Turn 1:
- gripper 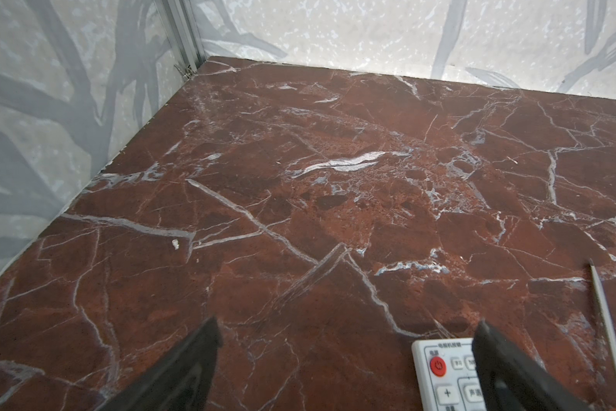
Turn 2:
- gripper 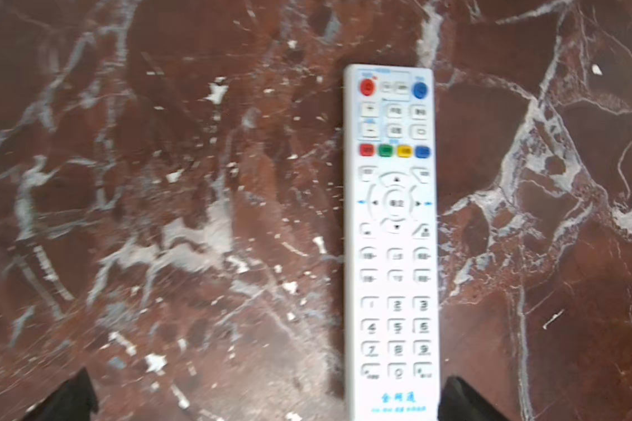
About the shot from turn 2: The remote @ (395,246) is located 5.2 inches from the end effector's fingertips.
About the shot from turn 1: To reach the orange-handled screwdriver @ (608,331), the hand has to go right.
